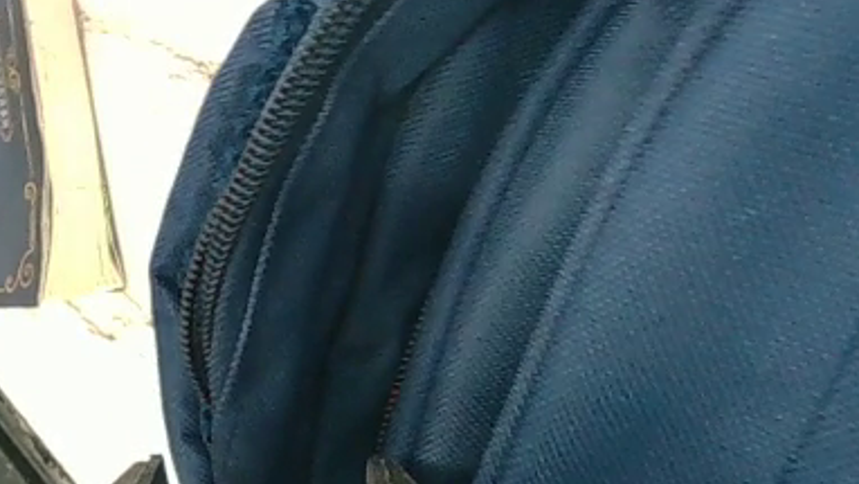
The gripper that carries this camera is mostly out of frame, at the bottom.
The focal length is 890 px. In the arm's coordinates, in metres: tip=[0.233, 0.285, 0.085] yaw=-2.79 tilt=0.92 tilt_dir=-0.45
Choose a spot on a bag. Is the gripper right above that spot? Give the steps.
Bag: pixel (594, 205)
Spot straight below the gripper: (310, 460)
Gap right in the picture ≈ 0.051 m
Gap up in the picture ≈ 0.047 m
Picture right, in the arm's axes = (cos(yaw), sin(yaw)) = (cos(-2.79), sin(-2.79)) = (-0.939, -0.344)
Picture up, in the arm's axes = (-sin(yaw), cos(yaw)) = (0.344, -0.939)
Move = gap right × picture right + gap up × picture up = 0.051 × (-0.939, -0.344) + 0.047 × (0.344, -0.939) = (-0.032, -0.062) m
New position = tip + move = (0.233, 0.285) + (-0.032, -0.062) = (0.201, 0.223) m
Distance to move = √((-0.032)² + (-0.062)²) = 0.070 m
Lined up (within 0.02 m)? 0.070 ≥ 0.02, so no
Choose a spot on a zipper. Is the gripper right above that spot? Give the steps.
Zipper: pixel (333, 32)
Spot straight below the gripper: (310, 460)
Gap right in the picture ≈ 0.013 m
Gap up in the picture ≈ 0.071 m
Picture right, in the arm's axes = (cos(yaw), sin(yaw)) = (cos(-2.79), sin(-2.79)) = (-0.939, -0.344)
Picture up, in the arm's axes = (-sin(yaw), cos(yaw)) = (0.344, -0.939)
Move = gap right × picture right + gap up × picture up = 0.013 × (-0.939, -0.344) + 0.071 × (0.344, -0.939) = (0.012, -0.071) m
New position = tip + move = (0.233, 0.285) + (0.012, -0.071) = (0.245, 0.214) m
Distance to move = √(0.012² + (-0.071)²) = 0.072 m
Lined up (within 0.02 m)? 0.072 ≥ 0.02, so no
